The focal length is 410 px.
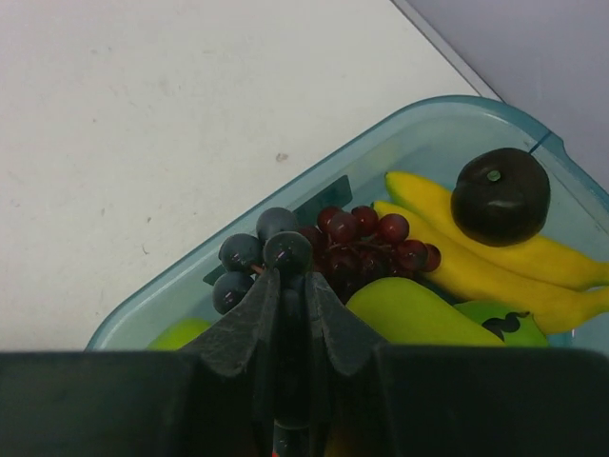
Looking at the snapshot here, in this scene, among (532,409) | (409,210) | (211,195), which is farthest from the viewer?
(211,195)

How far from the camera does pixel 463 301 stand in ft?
0.965

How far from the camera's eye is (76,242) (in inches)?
14.61

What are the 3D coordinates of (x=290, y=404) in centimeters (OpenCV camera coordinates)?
(-0.4, 4.8, 11.2)

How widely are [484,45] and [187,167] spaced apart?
11.90 inches

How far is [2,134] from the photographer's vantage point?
407mm

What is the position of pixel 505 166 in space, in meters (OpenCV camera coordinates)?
(0.130, -0.040, 0.267)

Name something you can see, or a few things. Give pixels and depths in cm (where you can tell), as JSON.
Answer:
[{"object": "dark round fruit", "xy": [501, 195], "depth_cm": 26.1}, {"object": "purple grapes", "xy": [265, 249], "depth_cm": 15.2}, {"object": "teal tray", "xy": [470, 106], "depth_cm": 29.2}, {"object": "green pear", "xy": [414, 315]}]

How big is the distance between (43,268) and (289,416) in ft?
1.130

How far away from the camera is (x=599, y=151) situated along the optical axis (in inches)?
13.60

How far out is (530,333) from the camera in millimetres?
249

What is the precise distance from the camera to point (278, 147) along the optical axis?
14.98 inches

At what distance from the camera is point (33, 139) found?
1.321 ft

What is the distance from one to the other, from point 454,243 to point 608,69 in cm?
16.8

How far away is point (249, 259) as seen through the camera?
16.7 centimetres

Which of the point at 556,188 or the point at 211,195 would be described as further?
the point at 211,195

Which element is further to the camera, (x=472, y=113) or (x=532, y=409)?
(x=472, y=113)

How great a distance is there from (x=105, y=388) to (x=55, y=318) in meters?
0.386
